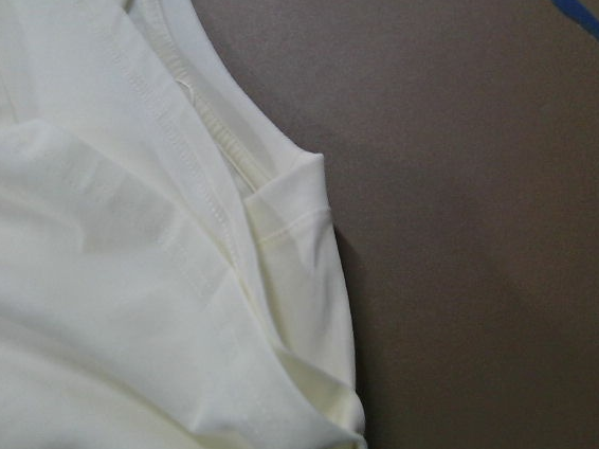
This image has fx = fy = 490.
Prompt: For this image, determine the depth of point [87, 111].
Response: Along the camera's viewing axis, point [87, 111] is 25.1 centimetres out.

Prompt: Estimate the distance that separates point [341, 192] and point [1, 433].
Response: The real-world distance between point [341, 192] and point [1, 433] is approximately 18.0 centimetres.

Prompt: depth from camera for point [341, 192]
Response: From the look of it, point [341, 192] is 23.4 centimetres from the camera.

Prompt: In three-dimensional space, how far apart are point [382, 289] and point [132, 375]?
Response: The distance separating point [382, 289] and point [132, 375] is roughly 11.5 centimetres.

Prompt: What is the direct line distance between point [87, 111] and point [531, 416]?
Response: Point [87, 111] and point [531, 416] are 25.3 centimetres apart.

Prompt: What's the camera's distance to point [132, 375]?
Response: The camera is separated from point [132, 375] by 20.8 centimetres.

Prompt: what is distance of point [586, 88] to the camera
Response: From the look of it, point [586, 88] is 22.8 centimetres from the camera.

